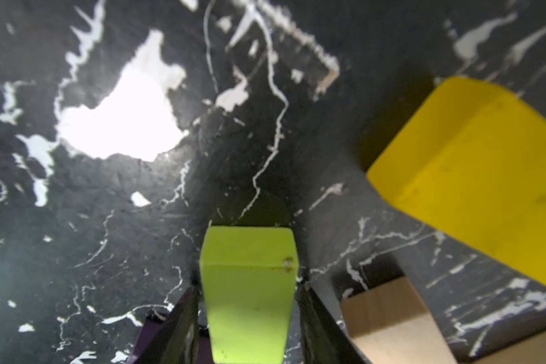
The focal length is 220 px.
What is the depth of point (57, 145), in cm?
6.5
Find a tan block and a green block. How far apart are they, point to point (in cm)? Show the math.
Tan block: pixel (387, 317), depth ≈ 8.2 cm
Green block: pixel (246, 265), depth ≈ 6.7 cm
Gap in the image plane ≈ 5.7 cm
Depth gap = 8.2 − 6.7 = 1.5 cm
Total distance = √(gap in the image plane² + depth gap²) = √(5.7² + 1.5²) = 5.9 cm
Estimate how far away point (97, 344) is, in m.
0.12
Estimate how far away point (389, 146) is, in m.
0.06
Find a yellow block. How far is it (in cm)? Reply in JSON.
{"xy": [491, 183], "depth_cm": 5.2}
